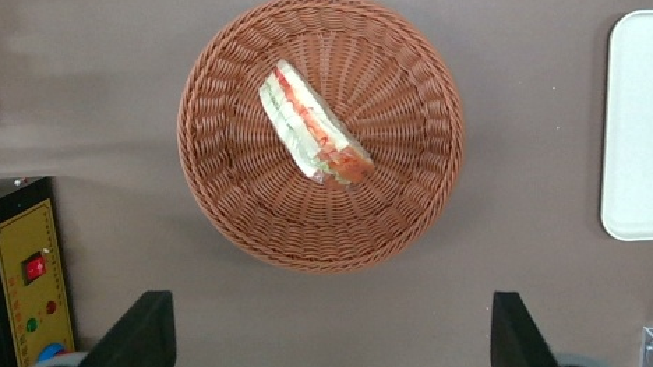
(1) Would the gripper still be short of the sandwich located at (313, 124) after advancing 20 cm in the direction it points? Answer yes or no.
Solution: yes
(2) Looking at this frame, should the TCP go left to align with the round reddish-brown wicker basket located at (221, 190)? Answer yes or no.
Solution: yes
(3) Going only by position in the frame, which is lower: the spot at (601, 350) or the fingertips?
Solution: The spot at (601, 350) is lower in the frame.
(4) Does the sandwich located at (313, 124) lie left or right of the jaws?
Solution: Relative to the end effector, the sandwich located at (313, 124) falls on the left.
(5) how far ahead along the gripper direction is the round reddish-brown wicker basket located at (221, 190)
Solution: Looking down the gripper's axis, the fingertips are behind the round reddish-brown wicker basket located at (221, 190) by 40.8 cm.
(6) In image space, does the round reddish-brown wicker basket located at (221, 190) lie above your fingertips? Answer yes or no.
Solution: Yes.
